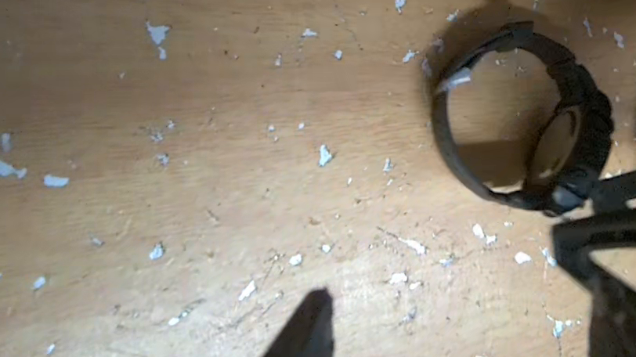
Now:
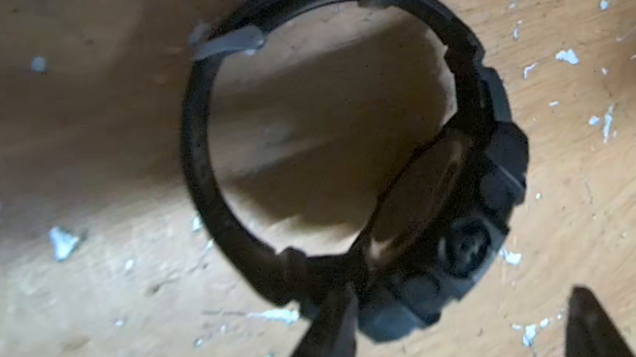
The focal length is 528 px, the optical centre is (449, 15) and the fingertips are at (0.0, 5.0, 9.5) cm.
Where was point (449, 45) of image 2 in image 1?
[555, 65]
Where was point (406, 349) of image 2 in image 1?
[480, 304]
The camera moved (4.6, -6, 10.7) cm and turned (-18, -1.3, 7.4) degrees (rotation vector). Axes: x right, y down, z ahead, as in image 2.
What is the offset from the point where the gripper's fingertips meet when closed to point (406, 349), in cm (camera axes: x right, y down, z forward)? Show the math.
Same point in image 1: (480, 304)
Lens distortion: small
Without the rotation = (480, 304) rotated by (18, 1.3, -7.4) degrees = (511, 109)
Shift in y = 109 − 349 = -240 px
Pixels from centre = 109 − 15 = 94 px
Depth = (focal length × move down − pixels from centre × move ahead) / shift = (528 × (-6) − 94 × 10.7) / (-240) = (-3168 − 1005.8) / (-240) = -4173.8 / (-240) = 17.4 cm
Right of the camera ≈ -1.4 cm
Down from the camera ≈ 10.3 cm
From the fingertips = (right, down, depth) − fingertips = (-1.4, 10.3, 17.4) − (0.0, 5.0, 9.5) = (-1.4, 5.3, 7.9) cm
Would the fingertips close on that exact spot? no
